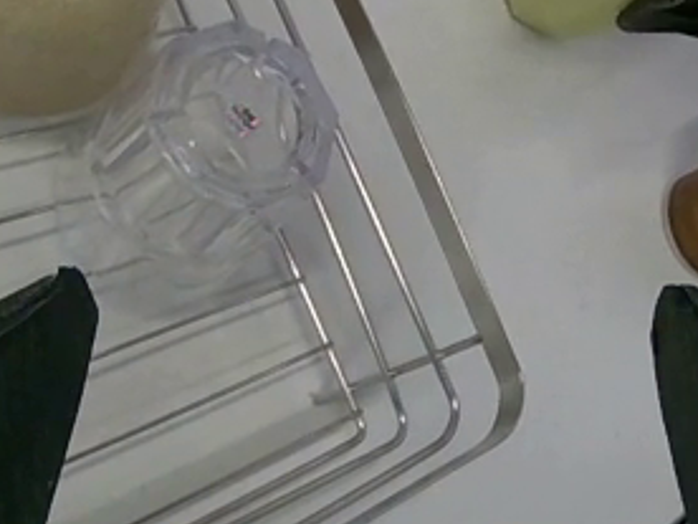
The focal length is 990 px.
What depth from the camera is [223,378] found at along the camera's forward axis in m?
0.418

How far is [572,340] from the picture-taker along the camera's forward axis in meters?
0.512

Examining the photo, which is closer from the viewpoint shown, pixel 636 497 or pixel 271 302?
pixel 271 302

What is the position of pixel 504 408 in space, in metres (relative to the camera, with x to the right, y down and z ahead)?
(0.058, 0.053, 0.366)

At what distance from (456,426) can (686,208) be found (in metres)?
0.200

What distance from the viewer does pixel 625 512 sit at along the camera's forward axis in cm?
49.7

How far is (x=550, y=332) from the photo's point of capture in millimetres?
508

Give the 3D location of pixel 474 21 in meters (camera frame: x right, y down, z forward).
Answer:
(0.071, -0.135, 0.545)

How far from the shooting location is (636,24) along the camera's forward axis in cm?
48.1

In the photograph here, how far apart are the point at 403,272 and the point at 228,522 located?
5.59 inches

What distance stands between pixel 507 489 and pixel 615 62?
0.274 meters

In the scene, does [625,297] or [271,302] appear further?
[625,297]

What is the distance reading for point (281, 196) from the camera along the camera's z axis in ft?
1.102

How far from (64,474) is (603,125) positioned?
1.164ft

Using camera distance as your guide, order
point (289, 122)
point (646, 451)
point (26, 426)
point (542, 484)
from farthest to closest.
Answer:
point (646, 451) → point (542, 484) → point (289, 122) → point (26, 426)

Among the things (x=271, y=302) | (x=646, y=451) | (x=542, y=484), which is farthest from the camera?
(x=646, y=451)

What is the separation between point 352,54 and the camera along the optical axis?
1.630 ft

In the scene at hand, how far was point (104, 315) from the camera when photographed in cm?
40.1

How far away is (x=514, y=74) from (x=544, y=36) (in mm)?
39

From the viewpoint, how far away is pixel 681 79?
61.7 centimetres

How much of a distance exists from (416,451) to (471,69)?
0.210 metres

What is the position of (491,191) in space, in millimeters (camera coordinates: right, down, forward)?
(75, -37, 516)
